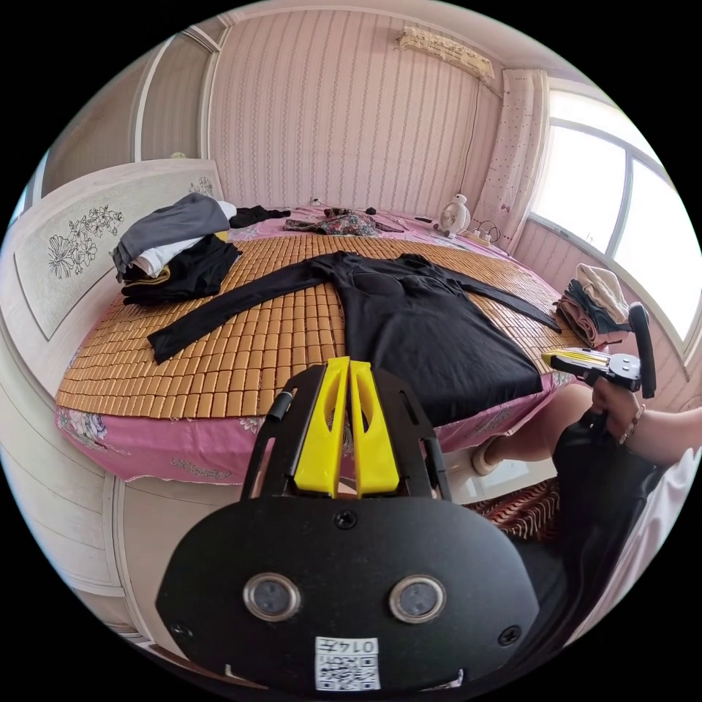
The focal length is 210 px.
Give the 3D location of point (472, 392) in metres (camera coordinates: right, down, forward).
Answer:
(0.226, 0.066, 0.349)

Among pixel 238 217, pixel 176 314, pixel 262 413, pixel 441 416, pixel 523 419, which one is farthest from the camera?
pixel 238 217

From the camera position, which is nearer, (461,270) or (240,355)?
(240,355)

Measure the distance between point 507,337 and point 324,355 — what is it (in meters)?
0.488

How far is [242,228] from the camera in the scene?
105.6cm

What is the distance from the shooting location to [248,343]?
37.6 centimetres

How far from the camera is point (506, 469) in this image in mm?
760

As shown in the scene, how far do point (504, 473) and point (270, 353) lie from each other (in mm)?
1134

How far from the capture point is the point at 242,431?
28.1 centimetres

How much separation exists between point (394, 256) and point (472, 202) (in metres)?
2.252

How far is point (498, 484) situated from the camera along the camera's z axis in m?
0.710

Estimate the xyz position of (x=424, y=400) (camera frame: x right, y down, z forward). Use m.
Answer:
(0.120, 0.072, 0.329)

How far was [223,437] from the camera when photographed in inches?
10.76

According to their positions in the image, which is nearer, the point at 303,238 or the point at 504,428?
the point at 504,428

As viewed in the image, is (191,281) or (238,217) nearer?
(191,281)

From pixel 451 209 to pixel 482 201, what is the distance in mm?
1234

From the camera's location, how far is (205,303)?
1.537 feet

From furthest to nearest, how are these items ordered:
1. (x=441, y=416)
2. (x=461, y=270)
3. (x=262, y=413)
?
(x=461, y=270)
(x=441, y=416)
(x=262, y=413)

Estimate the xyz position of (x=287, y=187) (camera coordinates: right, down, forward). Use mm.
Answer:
(-646, -1684, 1561)

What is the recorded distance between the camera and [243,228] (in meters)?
1.061

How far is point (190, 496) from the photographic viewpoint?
0.567 meters

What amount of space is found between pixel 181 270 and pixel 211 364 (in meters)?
0.311

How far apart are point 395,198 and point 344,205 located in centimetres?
57.1
